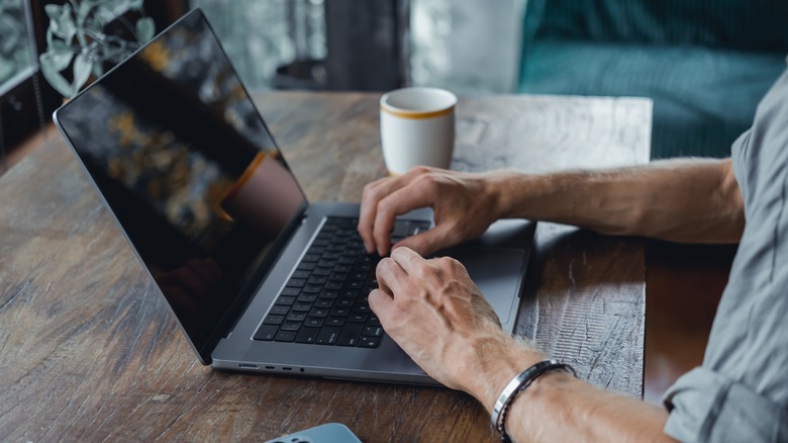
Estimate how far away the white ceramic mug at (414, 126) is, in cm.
124.9
